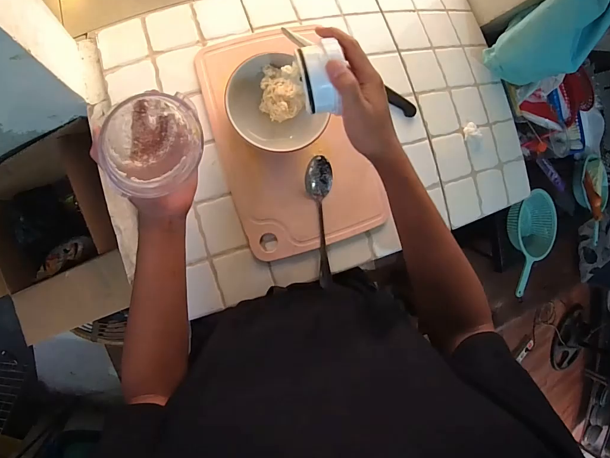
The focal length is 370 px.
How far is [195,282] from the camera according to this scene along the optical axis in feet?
1.73

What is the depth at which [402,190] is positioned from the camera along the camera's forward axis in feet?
1.28

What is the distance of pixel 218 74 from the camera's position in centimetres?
51.1

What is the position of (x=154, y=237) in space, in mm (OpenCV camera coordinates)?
(-165, 10, 380)

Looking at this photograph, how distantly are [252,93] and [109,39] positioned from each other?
26.2 cm

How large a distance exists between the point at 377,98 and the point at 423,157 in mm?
279

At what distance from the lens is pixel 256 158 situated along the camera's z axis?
534mm

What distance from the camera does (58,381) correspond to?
1.26 m

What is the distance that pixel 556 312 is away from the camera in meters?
2.06

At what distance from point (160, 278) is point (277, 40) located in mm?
401

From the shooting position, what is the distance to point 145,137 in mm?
375

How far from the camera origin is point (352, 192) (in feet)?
1.86

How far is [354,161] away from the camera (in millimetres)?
561

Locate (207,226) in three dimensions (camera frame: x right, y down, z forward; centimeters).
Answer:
(-14.2, -0.4, 52.6)

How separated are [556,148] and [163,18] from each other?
945 mm

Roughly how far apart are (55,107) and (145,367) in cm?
43.1

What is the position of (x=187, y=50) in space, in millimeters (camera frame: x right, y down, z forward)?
(-175, -282, 505)
